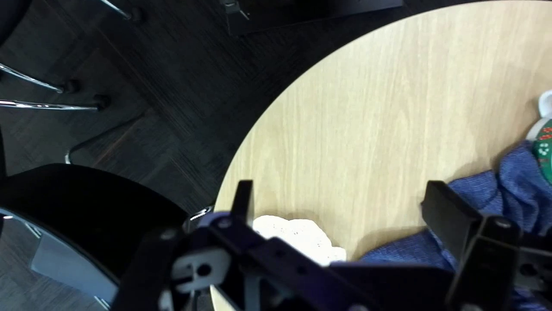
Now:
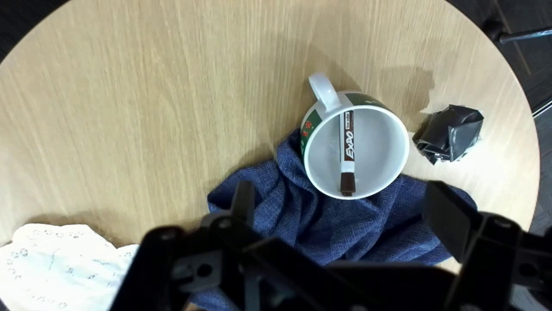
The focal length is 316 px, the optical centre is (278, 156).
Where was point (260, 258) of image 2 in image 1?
on the gripper
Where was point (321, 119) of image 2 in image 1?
out of view
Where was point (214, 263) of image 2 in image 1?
on the gripper
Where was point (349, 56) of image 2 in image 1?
out of view
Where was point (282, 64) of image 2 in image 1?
[508, 87]
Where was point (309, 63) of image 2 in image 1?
[532, 87]
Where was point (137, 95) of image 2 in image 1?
[382, 110]
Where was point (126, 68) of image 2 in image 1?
[379, 88]
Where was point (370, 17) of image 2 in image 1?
out of view
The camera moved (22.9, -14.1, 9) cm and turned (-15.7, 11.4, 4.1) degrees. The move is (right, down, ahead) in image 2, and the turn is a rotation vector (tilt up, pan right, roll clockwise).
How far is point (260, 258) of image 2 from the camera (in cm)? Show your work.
Same point in image 1: it moves with the camera, so can't triangulate
Estimated depth ≈ 8.9 cm
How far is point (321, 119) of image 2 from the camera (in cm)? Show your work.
Same point in image 1: out of view, so can't triangulate
Estimated depth ≈ 33.5 cm
